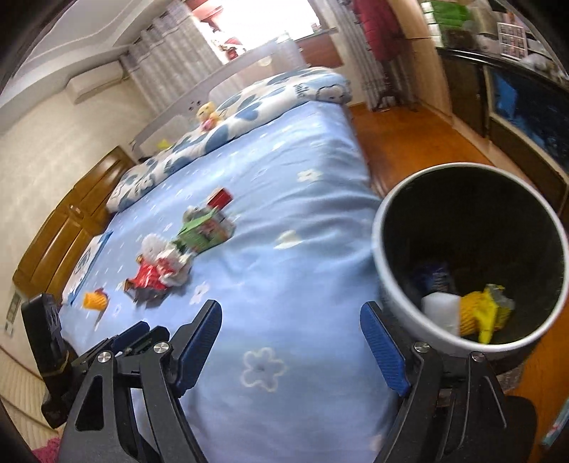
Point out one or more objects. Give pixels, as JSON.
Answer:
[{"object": "white block", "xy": [441, 310]}, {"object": "yellow wrapper", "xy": [485, 312]}, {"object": "blue packet", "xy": [432, 278]}]

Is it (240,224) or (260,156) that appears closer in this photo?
(240,224)

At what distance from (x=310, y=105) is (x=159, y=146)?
159.3 cm

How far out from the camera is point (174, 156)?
110.1 cm

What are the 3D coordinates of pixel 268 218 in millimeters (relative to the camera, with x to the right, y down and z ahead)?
(-27, -36, 300)

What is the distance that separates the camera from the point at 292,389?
15.3cm

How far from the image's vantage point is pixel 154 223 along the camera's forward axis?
26.75 inches

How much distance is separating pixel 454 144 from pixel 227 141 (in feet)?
4.268

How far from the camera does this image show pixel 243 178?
1.585 ft

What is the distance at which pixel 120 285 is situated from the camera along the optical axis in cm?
49.9

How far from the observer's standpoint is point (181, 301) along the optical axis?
0.269 m

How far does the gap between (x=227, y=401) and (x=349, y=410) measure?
10.6cm

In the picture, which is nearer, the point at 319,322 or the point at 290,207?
the point at 319,322

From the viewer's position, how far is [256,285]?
22.6 centimetres

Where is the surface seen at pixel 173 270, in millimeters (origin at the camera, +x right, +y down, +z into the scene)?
(-166, 38, 286)

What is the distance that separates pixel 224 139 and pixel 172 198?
0.392m

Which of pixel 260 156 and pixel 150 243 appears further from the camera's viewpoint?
pixel 260 156

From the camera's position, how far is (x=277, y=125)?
710mm
